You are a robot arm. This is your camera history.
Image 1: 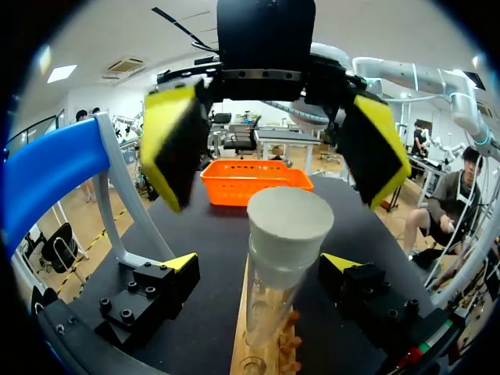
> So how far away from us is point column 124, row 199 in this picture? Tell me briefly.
Around 6.1 inches.
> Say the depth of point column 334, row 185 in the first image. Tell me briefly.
About 23.6 inches from the camera.
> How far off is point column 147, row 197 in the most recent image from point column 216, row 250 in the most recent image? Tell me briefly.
Straight line: 88.2 inches.
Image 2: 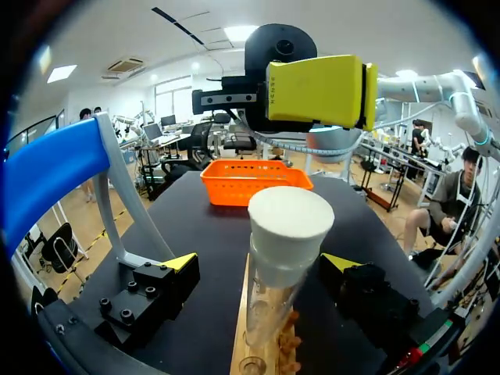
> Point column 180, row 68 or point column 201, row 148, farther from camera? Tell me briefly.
Point column 180, row 68.
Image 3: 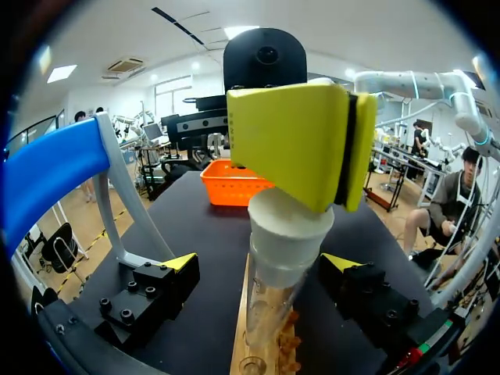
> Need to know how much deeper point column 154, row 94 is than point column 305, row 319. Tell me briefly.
Just about 164.7 inches.
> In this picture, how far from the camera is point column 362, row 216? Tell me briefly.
Roughly 16.3 inches.
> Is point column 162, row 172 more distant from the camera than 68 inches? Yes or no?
Yes
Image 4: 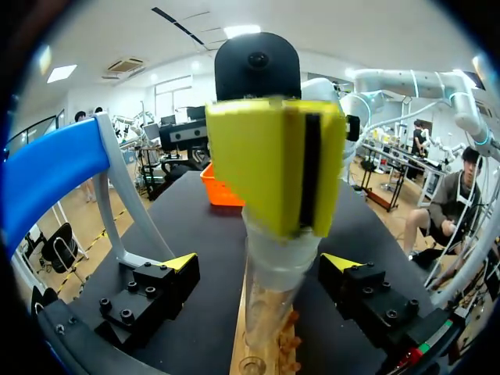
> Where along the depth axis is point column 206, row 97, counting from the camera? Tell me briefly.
Looks like 176.6 inches.
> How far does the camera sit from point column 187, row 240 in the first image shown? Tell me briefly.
It's 12.9 inches away.
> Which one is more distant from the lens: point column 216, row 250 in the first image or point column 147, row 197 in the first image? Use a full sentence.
I'd go with point column 147, row 197 in the first image.
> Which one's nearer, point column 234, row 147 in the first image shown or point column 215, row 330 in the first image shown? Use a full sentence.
Point column 215, row 330 in the first image shown sits closer.
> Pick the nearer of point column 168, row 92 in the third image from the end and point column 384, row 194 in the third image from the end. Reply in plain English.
Point column 384, row 194 in the third image from the end, by the look of it.
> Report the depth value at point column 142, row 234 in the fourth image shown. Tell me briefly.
Around 12.7 inches.
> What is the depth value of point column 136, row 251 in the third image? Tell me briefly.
Maybe 10.8 inches.
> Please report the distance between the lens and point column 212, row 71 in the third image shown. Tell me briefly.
It's 157.2 inches away.
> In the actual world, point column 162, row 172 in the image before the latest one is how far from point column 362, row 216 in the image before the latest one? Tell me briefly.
They're about 99.5 inches apart.
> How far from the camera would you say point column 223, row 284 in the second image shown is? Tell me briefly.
9.5 inches.
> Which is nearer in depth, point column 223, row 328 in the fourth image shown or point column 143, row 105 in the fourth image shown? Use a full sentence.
Point column 223, row 328 in the fourth image shown is closer to the camera.
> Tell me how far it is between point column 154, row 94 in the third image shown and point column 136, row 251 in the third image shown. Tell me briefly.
That's roughly 261.9 inches.
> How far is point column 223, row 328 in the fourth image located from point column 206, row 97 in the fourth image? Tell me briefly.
Approximately 224.0 inches.
